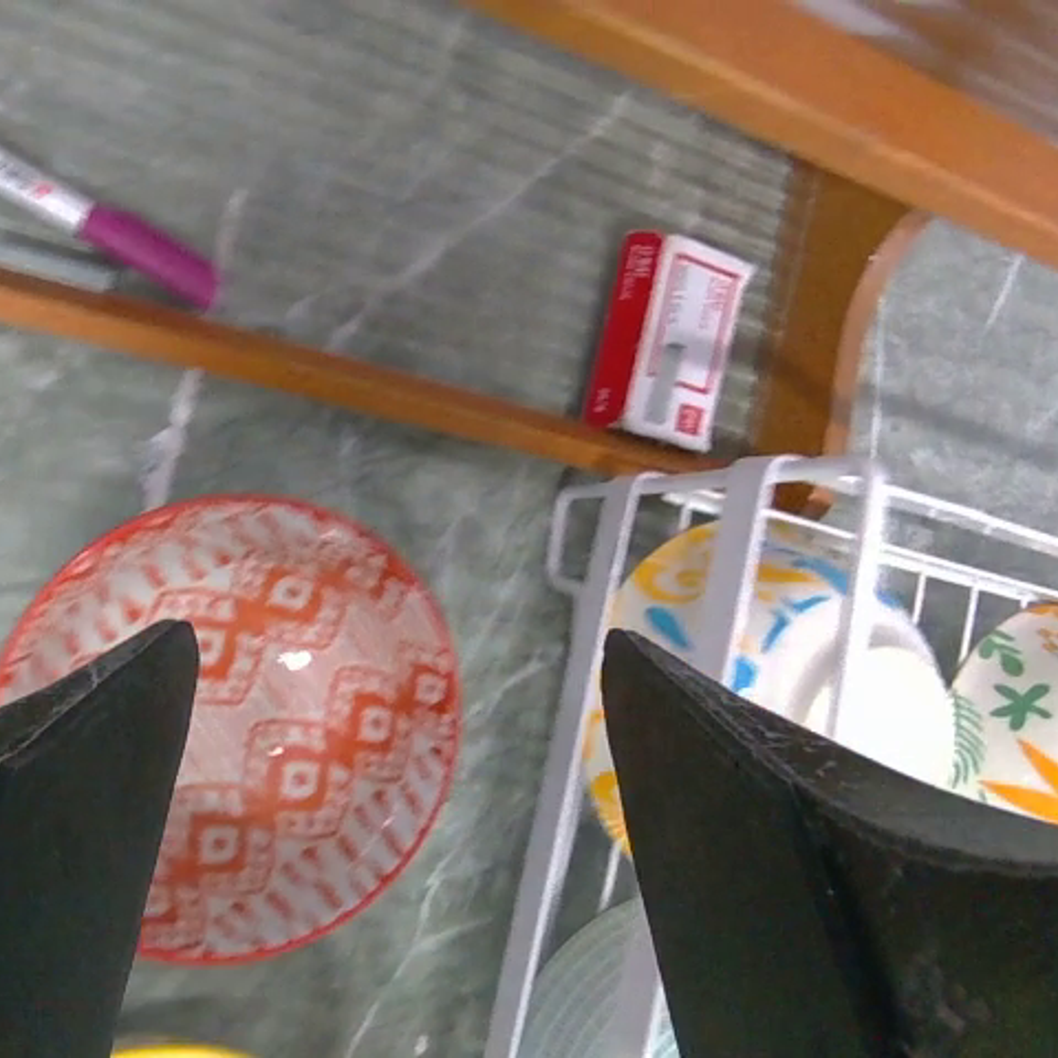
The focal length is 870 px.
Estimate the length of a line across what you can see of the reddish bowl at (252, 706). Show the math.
True span ≈ 11.6 cm
Edges: (130, 524), (365, 904)
Span in the image = √((365 − 130)² + (904 − 524)²) = 447 px
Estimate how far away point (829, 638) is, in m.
0.229
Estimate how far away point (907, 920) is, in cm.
5.8
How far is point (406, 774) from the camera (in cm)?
24.1
